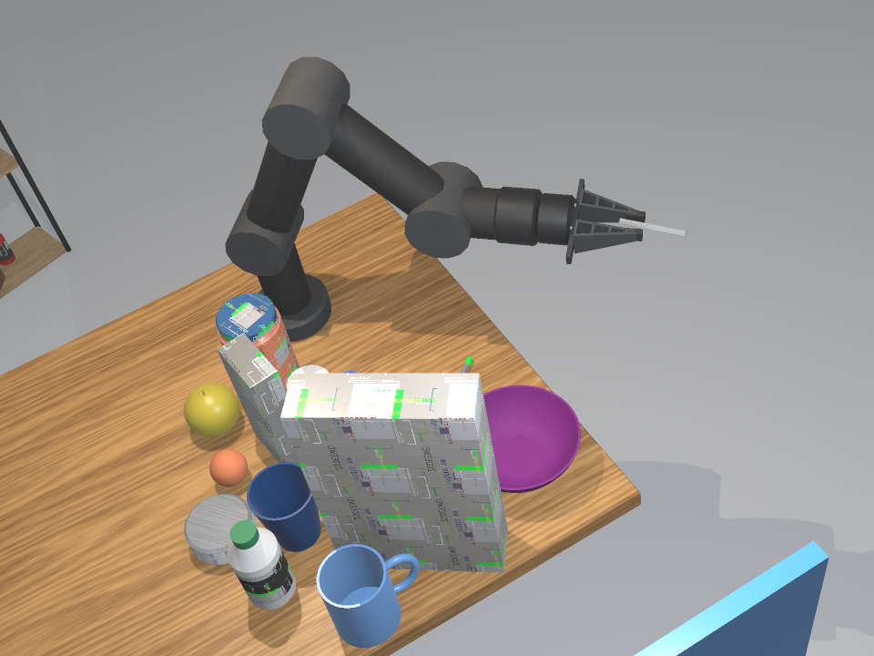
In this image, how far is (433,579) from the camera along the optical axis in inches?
50.91

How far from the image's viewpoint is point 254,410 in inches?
53.49

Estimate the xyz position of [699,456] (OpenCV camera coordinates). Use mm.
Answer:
(568, 278, 2392)

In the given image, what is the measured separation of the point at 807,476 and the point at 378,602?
140.8cm

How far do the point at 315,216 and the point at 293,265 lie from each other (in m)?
1.602

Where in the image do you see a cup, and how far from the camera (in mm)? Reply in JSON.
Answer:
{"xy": [283, 499], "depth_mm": 1356}

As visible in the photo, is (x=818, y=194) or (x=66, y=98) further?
(x=66, y=98)

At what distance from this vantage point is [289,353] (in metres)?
1.453

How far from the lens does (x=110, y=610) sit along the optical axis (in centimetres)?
132.7

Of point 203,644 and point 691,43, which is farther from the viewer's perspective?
point 691,43

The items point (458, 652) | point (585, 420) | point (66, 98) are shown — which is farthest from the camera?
point (66, 98)

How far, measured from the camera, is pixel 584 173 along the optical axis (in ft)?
9.988

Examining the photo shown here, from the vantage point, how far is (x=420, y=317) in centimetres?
156.9

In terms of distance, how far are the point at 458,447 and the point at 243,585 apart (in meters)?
0.342

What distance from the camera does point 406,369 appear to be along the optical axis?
1509mm

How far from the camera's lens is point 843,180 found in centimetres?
288.2

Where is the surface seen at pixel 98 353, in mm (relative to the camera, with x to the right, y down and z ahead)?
(-493, 37, 1614)

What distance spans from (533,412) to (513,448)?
0.054m
